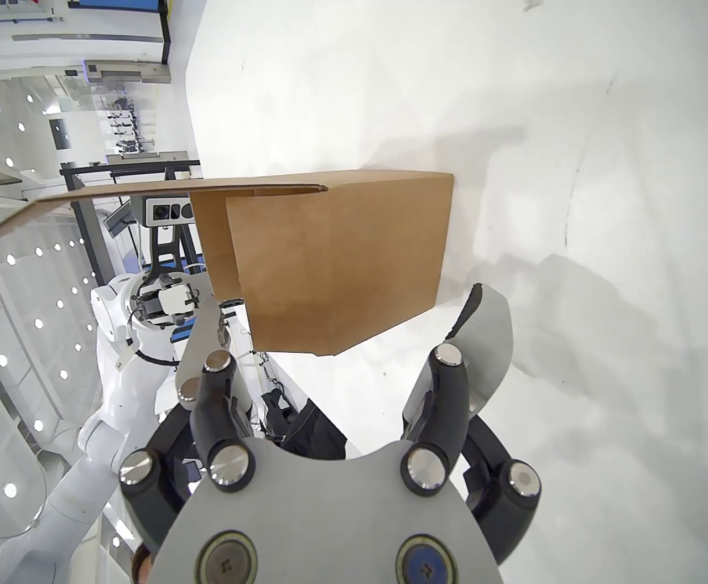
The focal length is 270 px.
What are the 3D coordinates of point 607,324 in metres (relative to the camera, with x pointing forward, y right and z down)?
(0.095, 0.105, 0.019)

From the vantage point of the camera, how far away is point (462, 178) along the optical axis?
0.13m

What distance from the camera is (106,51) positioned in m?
2.38

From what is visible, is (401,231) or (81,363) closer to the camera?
(401,231)

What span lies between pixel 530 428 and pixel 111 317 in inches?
16.36

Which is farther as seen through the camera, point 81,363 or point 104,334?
point 81,363

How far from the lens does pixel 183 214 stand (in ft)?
0.91

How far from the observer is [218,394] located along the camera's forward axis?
0.07 metres

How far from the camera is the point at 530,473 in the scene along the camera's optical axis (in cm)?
6.6

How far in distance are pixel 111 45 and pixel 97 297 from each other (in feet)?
11.73

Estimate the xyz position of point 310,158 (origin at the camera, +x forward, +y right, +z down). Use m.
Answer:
(0.246, -0.029, -0.109)

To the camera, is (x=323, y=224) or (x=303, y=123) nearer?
(x=323, y=224)

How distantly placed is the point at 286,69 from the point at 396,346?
10.42 inches

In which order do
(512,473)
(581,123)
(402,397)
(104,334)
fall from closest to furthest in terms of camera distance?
(512,473)
(581,123)
(402,397)
(104,334)

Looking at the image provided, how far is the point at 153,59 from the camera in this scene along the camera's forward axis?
2709 mm

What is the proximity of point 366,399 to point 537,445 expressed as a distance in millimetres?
166

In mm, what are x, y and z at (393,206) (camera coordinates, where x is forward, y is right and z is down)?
(113, 22, -30)

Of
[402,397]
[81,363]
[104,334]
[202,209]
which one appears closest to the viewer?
[202,209]

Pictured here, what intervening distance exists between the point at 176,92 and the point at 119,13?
0.81 m

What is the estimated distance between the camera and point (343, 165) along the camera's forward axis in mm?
209

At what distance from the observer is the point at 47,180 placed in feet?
11.46

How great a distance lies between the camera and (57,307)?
13.566 ft

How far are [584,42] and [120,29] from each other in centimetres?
385.5
